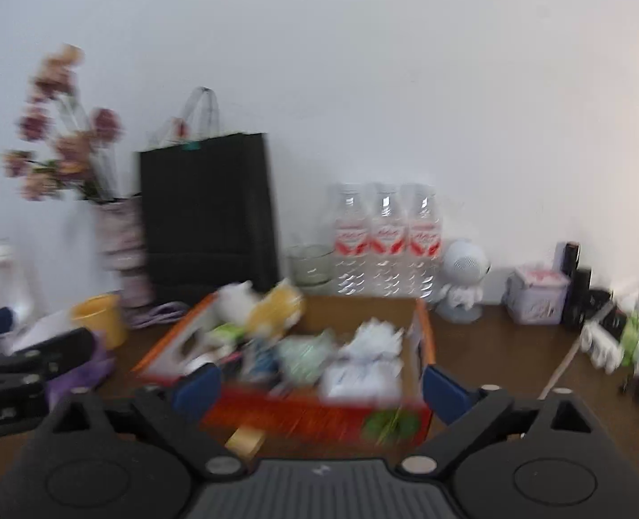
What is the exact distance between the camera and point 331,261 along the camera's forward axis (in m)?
0.60

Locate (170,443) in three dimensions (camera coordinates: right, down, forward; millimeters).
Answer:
(-32, 39, 58)

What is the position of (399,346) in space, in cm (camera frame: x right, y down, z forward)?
(11.6, 12.5, 46.3)

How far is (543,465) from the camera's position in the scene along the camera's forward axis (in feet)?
0.15

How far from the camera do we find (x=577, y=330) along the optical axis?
17.90 inches

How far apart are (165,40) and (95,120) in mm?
261

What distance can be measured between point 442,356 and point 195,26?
78.1 centimetres

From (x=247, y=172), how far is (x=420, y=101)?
31.7cm

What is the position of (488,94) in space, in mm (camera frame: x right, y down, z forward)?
(291, -296, 479)

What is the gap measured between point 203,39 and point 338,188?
1.407 ft

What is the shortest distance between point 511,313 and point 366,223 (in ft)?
1.05

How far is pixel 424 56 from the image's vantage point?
19.08 inches

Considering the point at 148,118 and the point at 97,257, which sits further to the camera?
the point at 97,257

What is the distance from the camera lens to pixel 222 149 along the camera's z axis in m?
0.51

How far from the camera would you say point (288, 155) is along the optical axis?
599 mm

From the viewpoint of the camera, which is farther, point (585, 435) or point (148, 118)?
point (148, 118)

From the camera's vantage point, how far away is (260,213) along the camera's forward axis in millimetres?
567

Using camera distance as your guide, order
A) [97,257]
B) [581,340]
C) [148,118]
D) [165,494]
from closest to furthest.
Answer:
[165,494] → [581,340] → [148,118] → [97,257]

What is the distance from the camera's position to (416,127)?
53.2 centimetres

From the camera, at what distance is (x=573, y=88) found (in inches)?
16.69

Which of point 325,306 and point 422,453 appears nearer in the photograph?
point 422,453

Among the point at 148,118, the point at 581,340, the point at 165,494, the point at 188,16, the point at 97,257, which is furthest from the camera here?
the point at 97,257

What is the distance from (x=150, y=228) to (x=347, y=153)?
0.39 m
